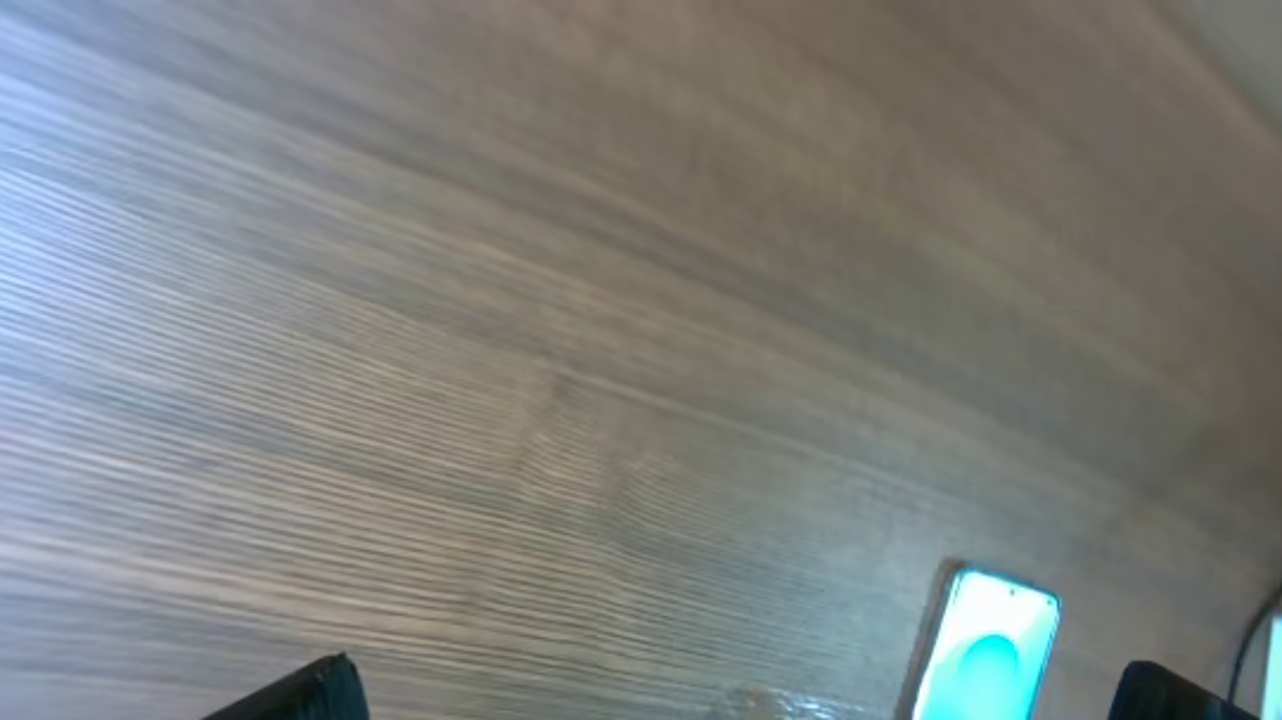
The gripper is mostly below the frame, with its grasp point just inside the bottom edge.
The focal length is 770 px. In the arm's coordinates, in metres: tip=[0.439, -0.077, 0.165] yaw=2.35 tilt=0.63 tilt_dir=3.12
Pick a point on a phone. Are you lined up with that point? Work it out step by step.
Phone: pixel (982, 652)
Spot straight below the gripper: (495, 513)
Error right in the image: about 0.210 m
Error up in the image: about -0.074 m
Image right, in the arm's axes = (cos(yaw), sin(yaw)) = (cos(2.35), sin(2.35)) = (-0.703, 0.711)
Image up, in the arm's axes = (-sin(yaw), cos(yaw)) = (-0.711, -0.703)
Move = error right * image right + error up * image up = 0.210 * (-0.703, 0.711) + (-0.074) * (-0.711, -0.703) = (-0.095, 0.201) m
Goal = tip + move = (0.439, -0.077) + (-0.095, 0.201) = (0.344, 0.124) m
Distance to move = sqrt((-0.095)^2 + 0.201^2) = 0.222 m
Lined up (within 0.02 m)? 0.222 >= 0.02, so no
